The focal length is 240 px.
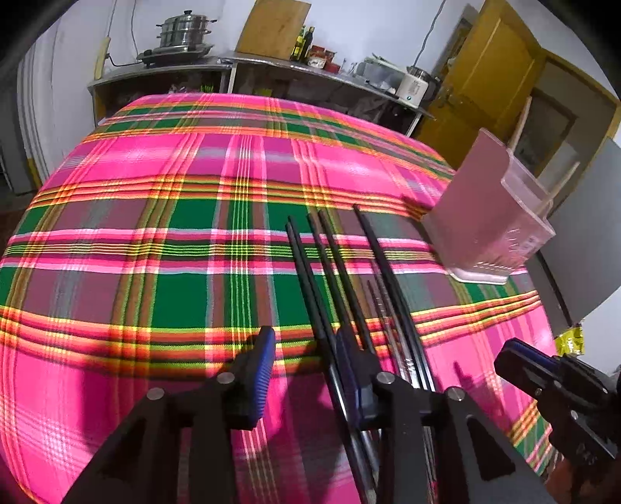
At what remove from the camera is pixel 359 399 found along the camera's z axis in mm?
70

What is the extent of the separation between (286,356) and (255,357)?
0.140ft

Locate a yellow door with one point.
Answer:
(481, 101)

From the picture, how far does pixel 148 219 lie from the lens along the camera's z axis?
0.154 metres

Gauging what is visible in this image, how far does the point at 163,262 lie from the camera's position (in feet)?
0.459

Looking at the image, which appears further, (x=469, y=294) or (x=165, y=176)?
(x=469, y=294)

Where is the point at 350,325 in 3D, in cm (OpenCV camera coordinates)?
(2.8, 3.5, 15.2)

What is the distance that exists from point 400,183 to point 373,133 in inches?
8.47

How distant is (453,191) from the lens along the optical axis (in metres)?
0.217

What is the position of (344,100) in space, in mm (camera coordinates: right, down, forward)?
(230, -1090, 1221)

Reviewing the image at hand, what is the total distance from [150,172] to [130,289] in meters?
0.131

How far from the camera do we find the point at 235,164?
21.9 centimetres

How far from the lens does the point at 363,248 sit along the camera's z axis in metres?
0.200

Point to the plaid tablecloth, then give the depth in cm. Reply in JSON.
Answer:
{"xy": [155, 232], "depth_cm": 15.0}

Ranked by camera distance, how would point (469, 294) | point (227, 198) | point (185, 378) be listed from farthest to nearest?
1. point (469, 294)
2. point (227, 198)
3. point (185, 378)

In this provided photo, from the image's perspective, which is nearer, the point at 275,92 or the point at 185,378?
the point at 185,378

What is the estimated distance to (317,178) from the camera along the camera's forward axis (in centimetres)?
24.3

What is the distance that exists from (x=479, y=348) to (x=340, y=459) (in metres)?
0.165

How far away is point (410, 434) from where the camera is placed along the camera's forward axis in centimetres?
5.1
